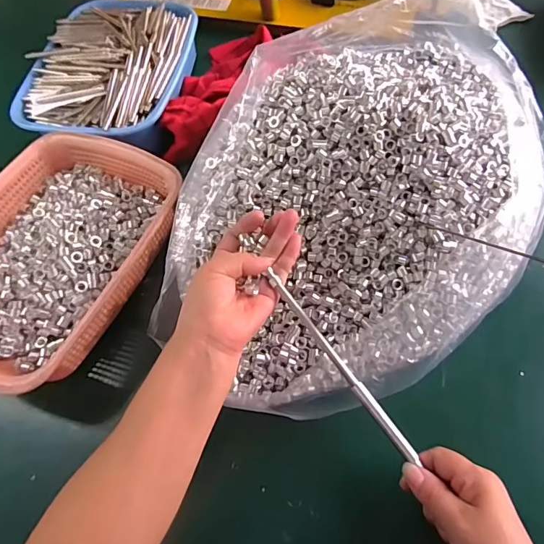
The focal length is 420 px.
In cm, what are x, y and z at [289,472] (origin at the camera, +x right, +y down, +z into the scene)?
(2.0, 19.1, 41.8)

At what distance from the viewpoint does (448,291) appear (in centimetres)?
40.0

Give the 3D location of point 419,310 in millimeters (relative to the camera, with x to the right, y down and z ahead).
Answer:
(151, 38, 408)

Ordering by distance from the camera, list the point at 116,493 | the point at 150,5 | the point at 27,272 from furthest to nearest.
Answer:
the point at 150,5 → the point at 27,272 → the point at 116,493

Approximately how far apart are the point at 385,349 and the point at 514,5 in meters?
0.656

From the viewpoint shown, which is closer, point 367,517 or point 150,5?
point 367,517

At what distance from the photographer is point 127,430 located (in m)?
0.369

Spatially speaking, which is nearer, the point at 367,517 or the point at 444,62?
the point at 367,517

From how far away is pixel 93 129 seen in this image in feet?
1.868

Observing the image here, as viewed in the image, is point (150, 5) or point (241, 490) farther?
point (150, 5)

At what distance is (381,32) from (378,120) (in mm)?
184

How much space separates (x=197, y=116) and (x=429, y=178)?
30.6cm

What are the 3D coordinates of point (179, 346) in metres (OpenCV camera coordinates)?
(-0.074, 0.061, 0.375)

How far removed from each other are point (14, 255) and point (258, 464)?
1.188 feet

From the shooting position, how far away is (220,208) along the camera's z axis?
0.470 m

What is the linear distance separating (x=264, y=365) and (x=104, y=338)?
0.621 ft

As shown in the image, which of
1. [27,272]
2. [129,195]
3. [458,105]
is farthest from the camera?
[129,195]

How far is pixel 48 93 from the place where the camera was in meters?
0.599

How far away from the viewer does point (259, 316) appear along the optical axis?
0.390m

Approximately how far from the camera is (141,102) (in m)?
0.578

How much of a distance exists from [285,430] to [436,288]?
8.17 inches

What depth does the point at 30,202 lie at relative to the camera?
0.570m

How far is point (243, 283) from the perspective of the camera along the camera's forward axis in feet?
1.337
